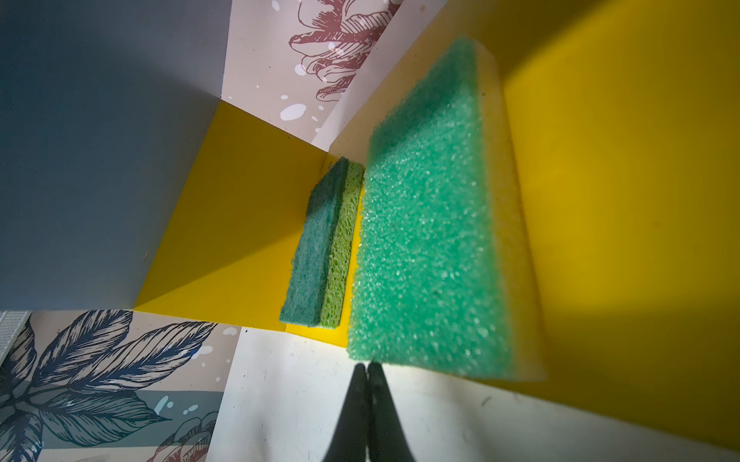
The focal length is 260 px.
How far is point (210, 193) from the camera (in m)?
0.24
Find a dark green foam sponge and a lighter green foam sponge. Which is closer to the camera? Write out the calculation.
Dark green foam sponge: at (304, 299), depth ≈ 17.5 cm
Lighter green foam sponge: at (445, 308), depth ≈ 7.2 cm
Comparison: 7.2 < 17.5
Answer: lighter green foam sponge
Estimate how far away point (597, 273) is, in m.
0.06
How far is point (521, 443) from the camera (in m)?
0.07
